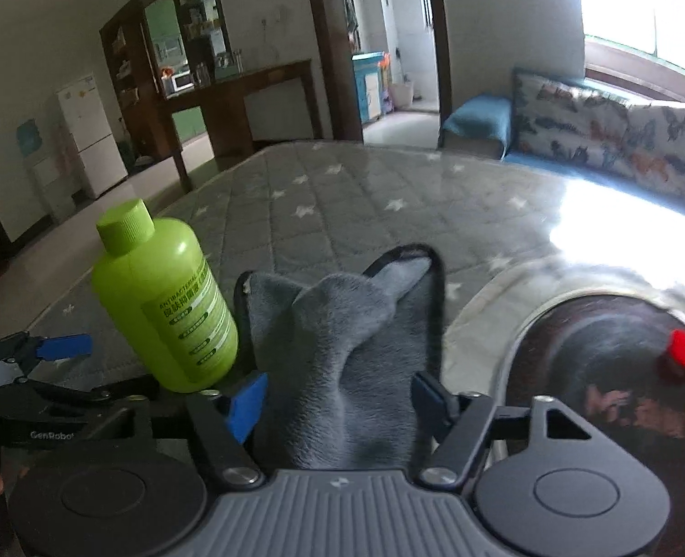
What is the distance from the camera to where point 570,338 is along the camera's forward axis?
0.618 ft

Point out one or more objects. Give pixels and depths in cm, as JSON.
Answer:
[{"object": "grey cloth", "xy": [344, 339], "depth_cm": 15.9}, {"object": "green bottle", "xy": [162, 298], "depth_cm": 14.6}, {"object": "quilted star-pattern tabletop", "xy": [362, 198], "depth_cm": 36.6}, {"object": "round dark glossy container", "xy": [612, 367], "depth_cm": 16.3}]

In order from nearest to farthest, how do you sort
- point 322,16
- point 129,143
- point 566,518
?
point 566,518 → point 322,16 → point 129,143

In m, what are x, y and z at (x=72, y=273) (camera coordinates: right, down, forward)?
(-1.955, -0.064, 1.884)

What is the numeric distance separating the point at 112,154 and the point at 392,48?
3357 millimetres

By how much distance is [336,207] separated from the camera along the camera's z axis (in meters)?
0.360

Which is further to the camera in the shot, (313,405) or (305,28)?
(305,28)

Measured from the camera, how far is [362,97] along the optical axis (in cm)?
263.0

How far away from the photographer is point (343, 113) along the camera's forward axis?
6.898 ft

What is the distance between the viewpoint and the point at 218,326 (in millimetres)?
179

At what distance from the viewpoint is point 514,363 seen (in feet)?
0.602

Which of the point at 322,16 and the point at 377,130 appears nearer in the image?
the point at 322,16

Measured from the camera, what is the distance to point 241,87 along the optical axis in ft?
5.075

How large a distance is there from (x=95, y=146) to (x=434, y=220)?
3840 millimetres

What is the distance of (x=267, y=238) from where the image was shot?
33.1cm

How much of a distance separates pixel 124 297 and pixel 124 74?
4.227 meters

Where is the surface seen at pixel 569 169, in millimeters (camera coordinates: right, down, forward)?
(892, -442, 1070)

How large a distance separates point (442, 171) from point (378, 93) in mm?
3060
